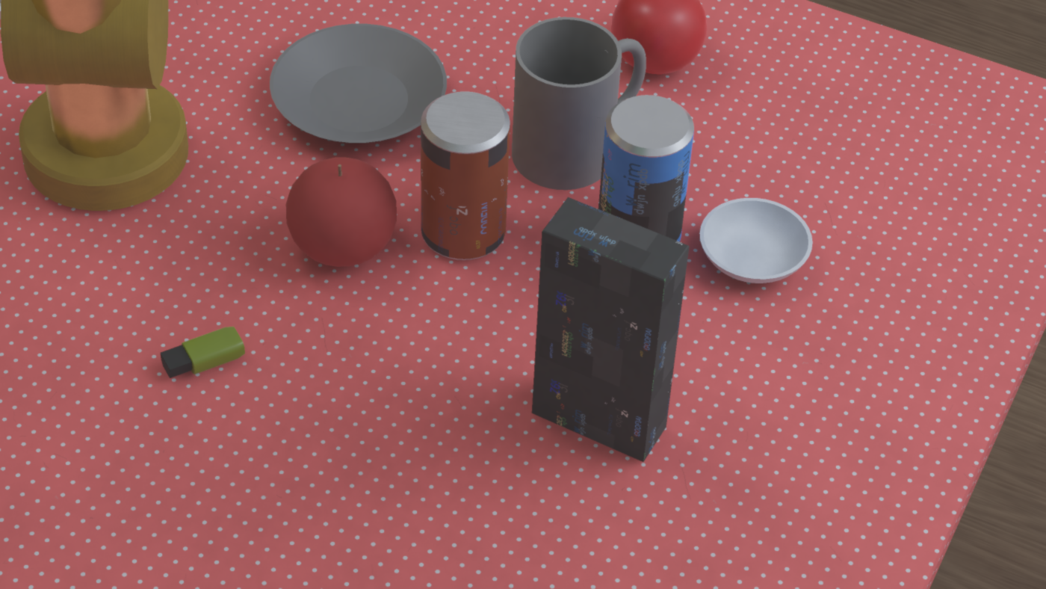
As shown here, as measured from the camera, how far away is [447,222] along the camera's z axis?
1.687 m

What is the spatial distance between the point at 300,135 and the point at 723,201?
0.346 metres

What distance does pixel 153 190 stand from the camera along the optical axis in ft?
5.723

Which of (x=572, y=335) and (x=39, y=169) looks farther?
(x=39, y=169)

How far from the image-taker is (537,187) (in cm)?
177.6

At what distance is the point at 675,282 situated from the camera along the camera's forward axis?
147.8 centimetres

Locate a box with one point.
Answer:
[607,327]

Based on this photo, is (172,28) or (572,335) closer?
(572,335)

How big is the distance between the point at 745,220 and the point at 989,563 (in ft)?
2.728

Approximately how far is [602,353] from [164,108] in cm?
45.7

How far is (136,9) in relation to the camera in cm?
163.0

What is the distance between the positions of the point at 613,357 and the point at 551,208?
259mm

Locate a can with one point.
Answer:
(464, 175)

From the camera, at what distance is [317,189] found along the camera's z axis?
5.452ft

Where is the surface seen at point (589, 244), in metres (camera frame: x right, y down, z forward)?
(0.044, -0.033, 1.471)

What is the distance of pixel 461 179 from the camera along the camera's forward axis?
1.650 meters

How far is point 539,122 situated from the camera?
1.729m

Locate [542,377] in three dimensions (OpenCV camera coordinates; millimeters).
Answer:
(14, 59, 1584)

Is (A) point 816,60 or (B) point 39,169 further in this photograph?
(A) point 816,60
